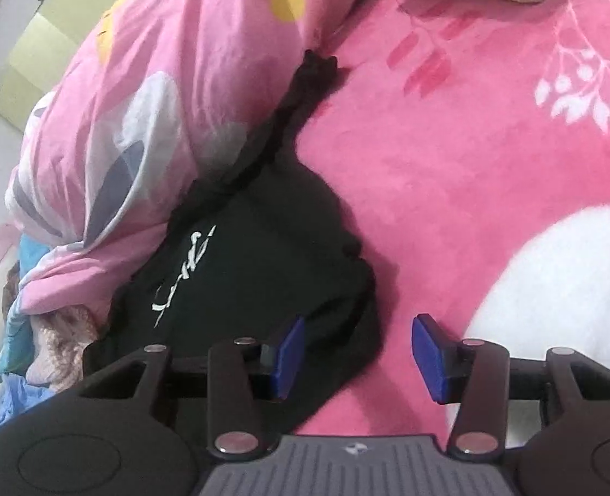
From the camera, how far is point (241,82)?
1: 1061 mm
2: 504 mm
2
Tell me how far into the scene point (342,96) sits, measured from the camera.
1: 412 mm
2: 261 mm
1
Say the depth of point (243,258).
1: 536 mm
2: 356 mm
2
